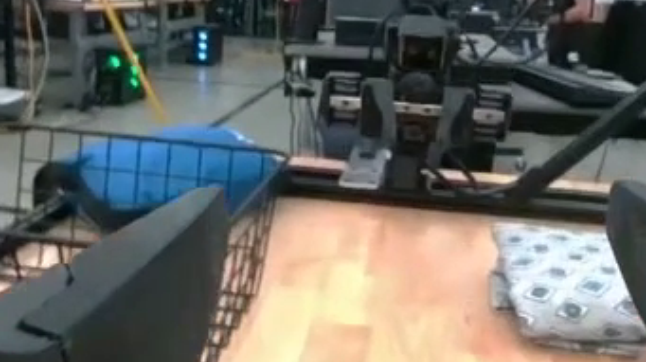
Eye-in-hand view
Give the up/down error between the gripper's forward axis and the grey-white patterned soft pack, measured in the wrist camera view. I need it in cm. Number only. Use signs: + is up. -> -25.3
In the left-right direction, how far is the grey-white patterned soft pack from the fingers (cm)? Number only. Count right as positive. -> 15.4
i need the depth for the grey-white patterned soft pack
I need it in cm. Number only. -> 49.5
